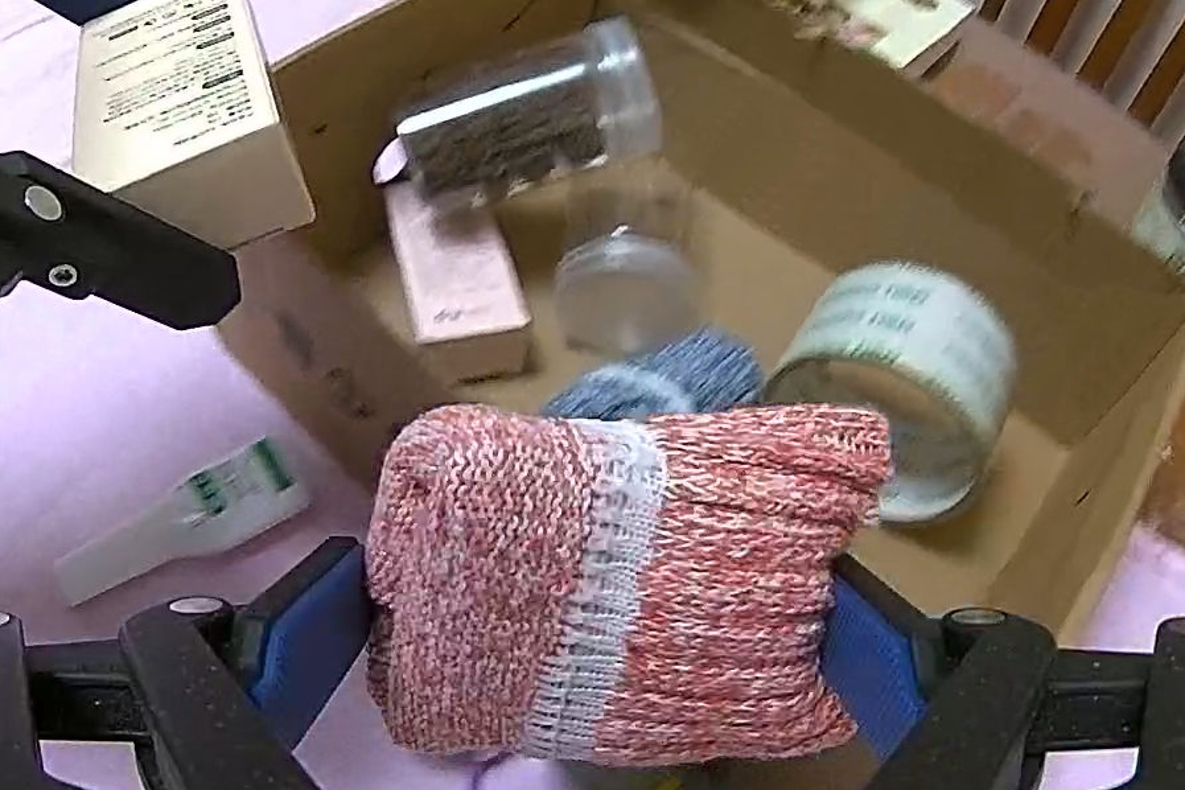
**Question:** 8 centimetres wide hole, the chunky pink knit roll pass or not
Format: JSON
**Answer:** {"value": true}

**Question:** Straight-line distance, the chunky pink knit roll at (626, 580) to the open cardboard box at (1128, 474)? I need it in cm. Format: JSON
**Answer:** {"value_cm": 20.3}

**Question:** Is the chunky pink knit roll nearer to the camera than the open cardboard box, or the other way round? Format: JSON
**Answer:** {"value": "chunky pink knit roll"}

